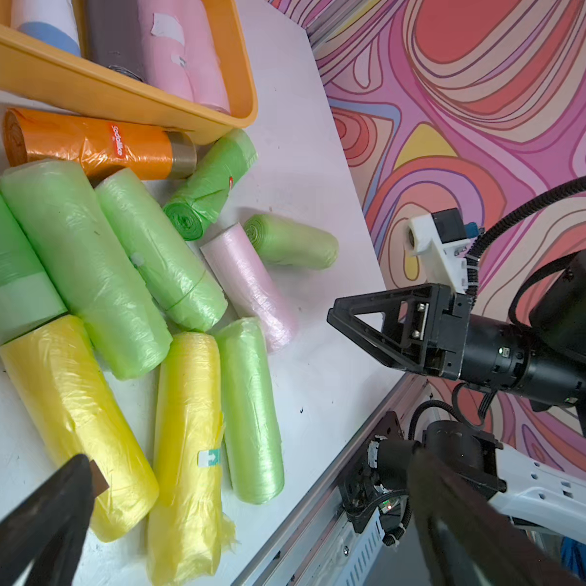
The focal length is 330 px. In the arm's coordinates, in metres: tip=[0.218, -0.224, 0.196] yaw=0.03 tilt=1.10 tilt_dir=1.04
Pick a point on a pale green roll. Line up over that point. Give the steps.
Pale green roll: at (48, 192)
Going straight down, the gripper lands at: (49, 451)
Error right in the picture ≈ -0.044 m
Error up in the picture ≈ 0.140 m
Picture right, in the arm's axes = (cos(yaw), sin(yaw)) = (cos(0.03), sin(0.03)) = (1.000, 0.030)
Picture up, in the arm's axes = (-sin(yaw), cos(yaw)) = (-0.030, 1.000)
Move = error right × picture right + error up × picture up = -0.044 × (1.000, 0.030) + 0.140 × (-0.030, 1.000) = (-0.048, 0.139) m
Goal = tip + move = (0.218, -0.224) + (-0.048, 0.139) = (0.170, -0.085) m
Length of the move = √((-0.048)² + 0.139²) = 0.147 m
Lined up before the move (within 0.02 m)? 0.147 ≥ 0.02, so no
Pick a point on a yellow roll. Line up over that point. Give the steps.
Yellow roll: at (52, 367)
Going straight down, the gripper lands at: (49, 451)
Error right in the picture ≈ -0.019 m
Error up in the picture ≈ 0.044 m
Picture right, in the arm's axes = (cos(yaw), sin(yaw)) = (cos(0.03), sin(0.03)) = (1.000, 0.030)
Picture up, in the arm's axes = (-sin(yaw), cos(yaw)) = (-0.030, 1.000)
Move = error right × picture right + error up × picture up = -0.019 × (1.000, 0.030) + 0.044 × (-0.030, 1.000) = (-0.020, 0.043) m
Goal = tip + move = (0.218, -0.224) + (-0.020, 0.043) = (0.198, -0.181) m
Length of the move = √((-0.020)² + 0.043²) = 0.047 m
Lined up before the move (within 0.02 m)? 0.047 ≥ 0.02, so no
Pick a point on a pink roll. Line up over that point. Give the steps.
Pink roll: at (231, 255)
Going straight down, the gripper lands at: (49, 451)
Error right in the picture ≈ 0.118 m
Error up in the picture ≈ 0.161 m
Picture right, in the arm's axes = (cos(yaw), sin(yaw)) = (cos(0.03), sin(0.03)) = (1.000, 0.030)
Picture up, in the arm's axes = (-sin(yaw), cos(yaw)) = (-0.030, 1.000)
Move = error right × picture right + error up × picture up = 0.118 × (1.000, 0.030) + 0.161 × (-0.030, 1.000) = (0.113, 0.165) m
Goal = tip + move = (0.218, -0.224) + (0.113, 0.165) = (0.331, -0.059) m
Length of the move = √(0.113² + 0.165²) = 0.200 m
Lined up before the move (within 0.02 m)? 0.200 ≥ 0.02, so no
